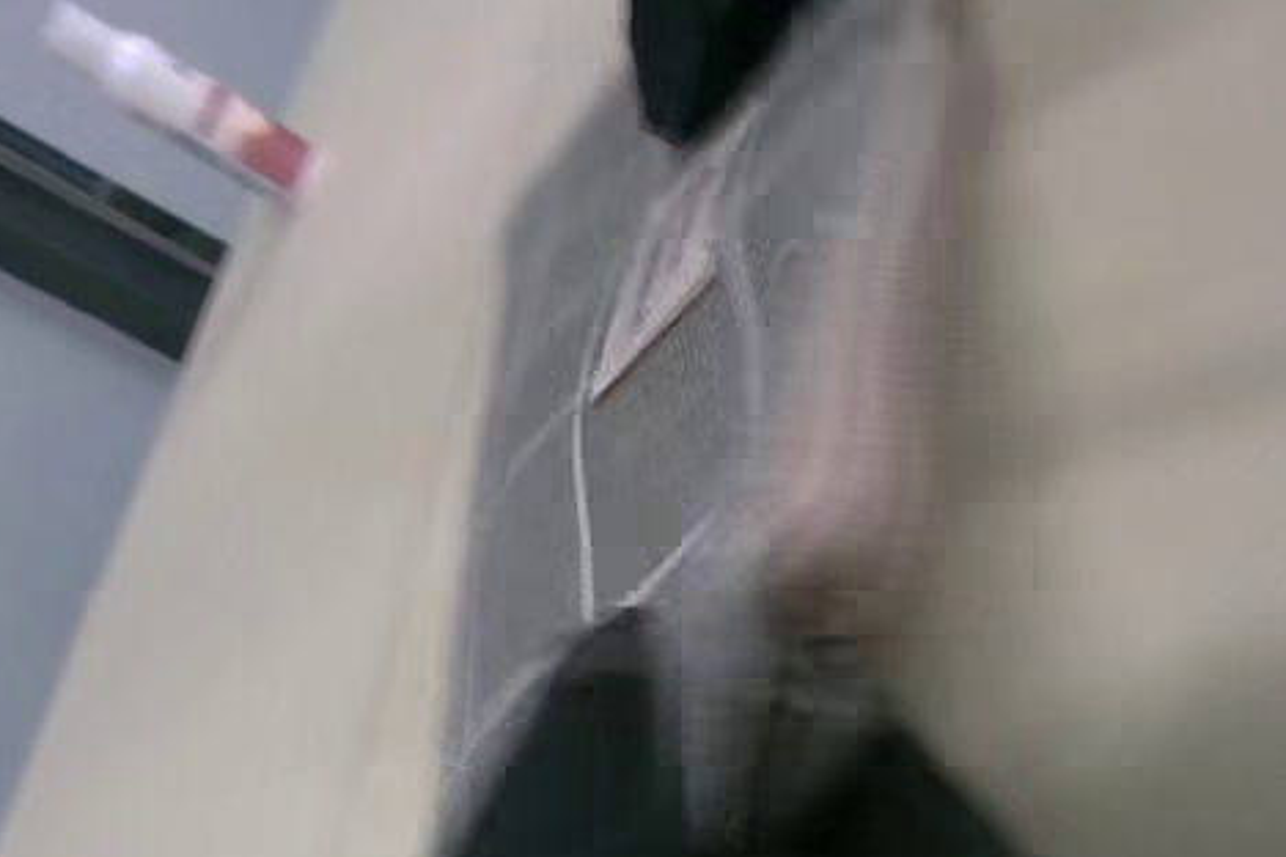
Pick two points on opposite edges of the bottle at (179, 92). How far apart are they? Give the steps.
Physical size: about 3.6 cm
Edges: (158, 128), (194, 69)
Apparent size = sqrt((194 - 158)^2 + (128 - 69)^2) = 69 px
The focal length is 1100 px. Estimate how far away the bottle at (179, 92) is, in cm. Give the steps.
Distance = focal length * physical size / apparent size = 1100 * 3.6 / 69 = 57.4 cm
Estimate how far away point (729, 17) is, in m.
0.162
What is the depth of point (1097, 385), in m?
0.116
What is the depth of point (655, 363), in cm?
15.5
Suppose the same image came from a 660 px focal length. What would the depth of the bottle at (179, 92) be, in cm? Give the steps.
Distance = focal length * physical size / apparent size = 660 * 3.6 / 69 = 34.4 cm
